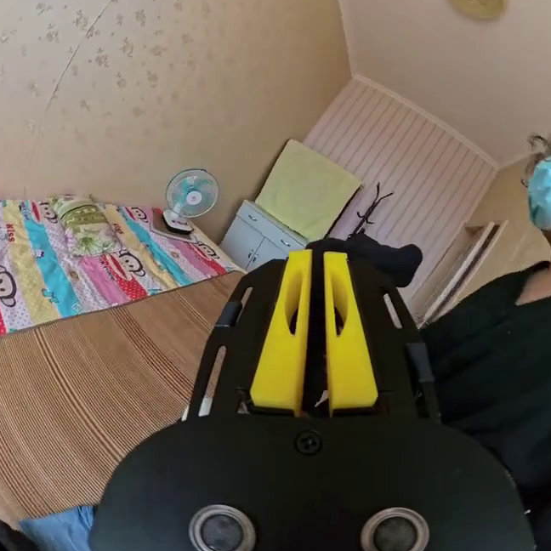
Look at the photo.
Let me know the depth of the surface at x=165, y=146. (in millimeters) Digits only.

1571

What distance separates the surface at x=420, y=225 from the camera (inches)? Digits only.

108.5

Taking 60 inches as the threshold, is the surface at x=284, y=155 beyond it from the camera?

yep

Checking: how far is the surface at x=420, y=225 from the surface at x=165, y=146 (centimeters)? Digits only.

305.4

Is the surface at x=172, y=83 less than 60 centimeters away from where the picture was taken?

nope

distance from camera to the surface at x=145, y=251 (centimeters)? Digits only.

139.1

